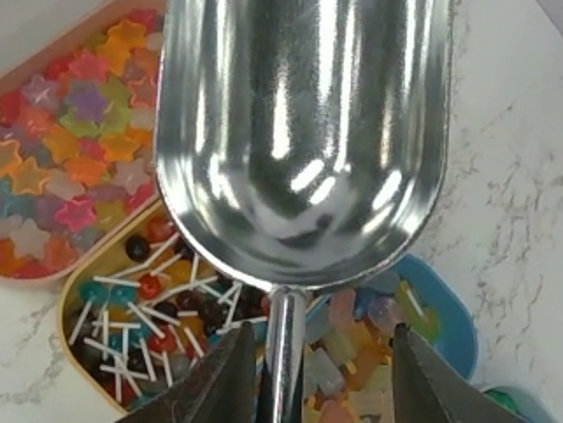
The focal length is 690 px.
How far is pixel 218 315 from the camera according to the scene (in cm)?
38.8

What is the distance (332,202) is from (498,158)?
40.6cm

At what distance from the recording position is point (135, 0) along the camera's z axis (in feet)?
1.351

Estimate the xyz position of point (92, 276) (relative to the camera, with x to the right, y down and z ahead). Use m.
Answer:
(-0.101, 0.035, 0.373)

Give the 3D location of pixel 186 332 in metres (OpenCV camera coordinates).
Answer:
(-0.052, 0.068, 0.383)

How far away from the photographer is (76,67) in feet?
1.316

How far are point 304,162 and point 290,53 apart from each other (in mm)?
23

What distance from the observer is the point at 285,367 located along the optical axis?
12.5cm

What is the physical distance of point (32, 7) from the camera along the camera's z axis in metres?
0.426

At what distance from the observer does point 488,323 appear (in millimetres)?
469

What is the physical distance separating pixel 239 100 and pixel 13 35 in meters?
0.327

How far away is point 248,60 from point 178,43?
1.5cm

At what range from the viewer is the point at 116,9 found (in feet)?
1.338

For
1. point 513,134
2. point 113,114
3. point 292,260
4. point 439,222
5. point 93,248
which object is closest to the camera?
point 292,260

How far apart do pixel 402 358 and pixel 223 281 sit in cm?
27.5

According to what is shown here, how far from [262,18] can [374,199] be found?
4.4 cm

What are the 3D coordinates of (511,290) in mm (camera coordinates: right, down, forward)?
(166, 57, 481)

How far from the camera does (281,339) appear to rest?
127mm

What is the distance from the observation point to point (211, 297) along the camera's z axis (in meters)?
0.392

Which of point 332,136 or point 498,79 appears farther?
point 498,79

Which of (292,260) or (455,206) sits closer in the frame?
(292,260)

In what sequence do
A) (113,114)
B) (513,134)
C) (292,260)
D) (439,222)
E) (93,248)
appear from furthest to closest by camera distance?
(513,134) → (439,222) → (113,114) → (93,248) → (292,260)

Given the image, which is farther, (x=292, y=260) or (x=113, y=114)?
(x=113, y=114)
